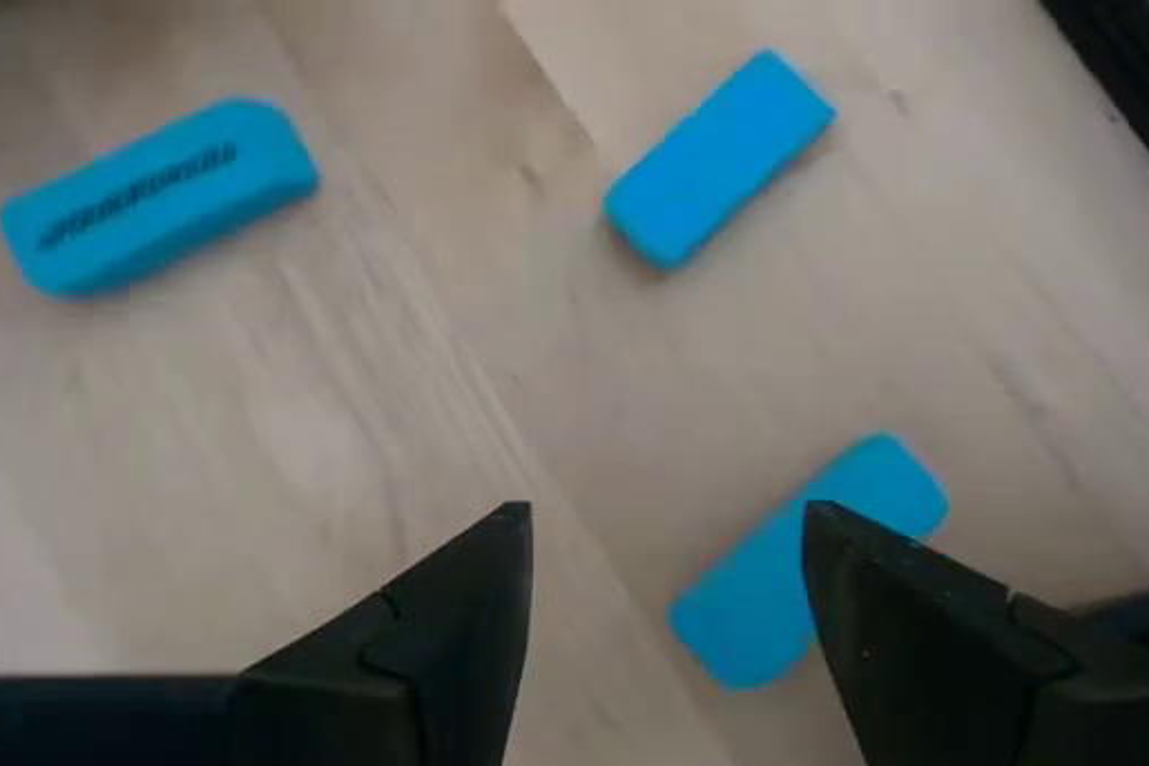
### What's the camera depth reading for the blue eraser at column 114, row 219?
146 mm

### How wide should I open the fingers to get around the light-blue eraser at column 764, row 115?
22 mm

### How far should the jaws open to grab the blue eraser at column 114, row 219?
24 mm

